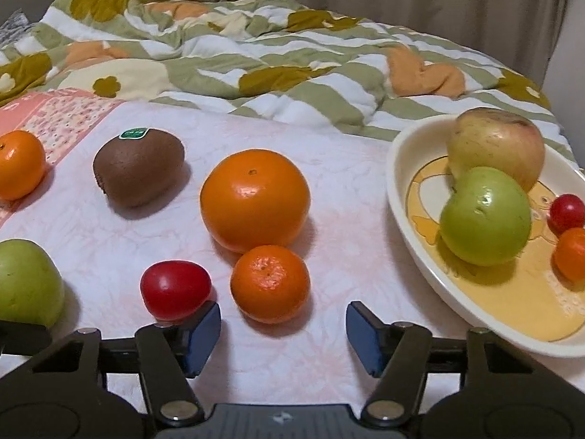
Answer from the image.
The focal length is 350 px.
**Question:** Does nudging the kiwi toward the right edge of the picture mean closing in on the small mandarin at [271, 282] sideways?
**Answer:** yes

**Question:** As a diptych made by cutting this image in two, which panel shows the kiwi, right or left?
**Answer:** left

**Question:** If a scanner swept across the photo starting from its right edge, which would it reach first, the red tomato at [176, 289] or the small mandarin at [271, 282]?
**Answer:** the small mandarin

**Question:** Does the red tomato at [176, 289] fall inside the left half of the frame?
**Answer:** yes

